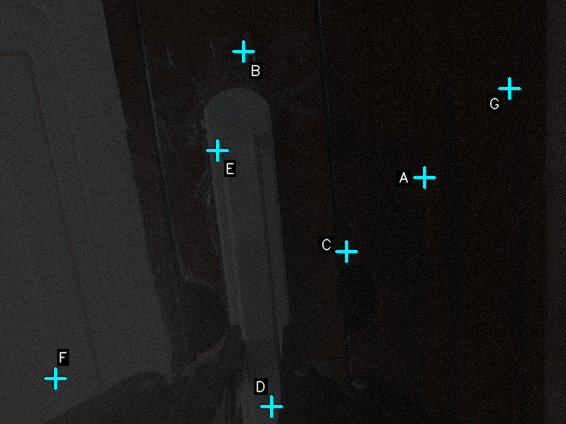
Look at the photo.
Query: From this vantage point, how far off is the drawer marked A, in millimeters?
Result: 174 millimetres
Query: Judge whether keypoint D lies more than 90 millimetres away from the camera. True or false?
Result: true
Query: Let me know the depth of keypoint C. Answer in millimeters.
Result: 179 millimetres
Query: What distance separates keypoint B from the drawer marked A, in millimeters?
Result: 107 millimetres
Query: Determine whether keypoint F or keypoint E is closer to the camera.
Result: keypoint E
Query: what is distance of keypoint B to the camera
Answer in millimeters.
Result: 154 millimetres
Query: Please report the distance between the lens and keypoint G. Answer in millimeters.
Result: 167 millimetres
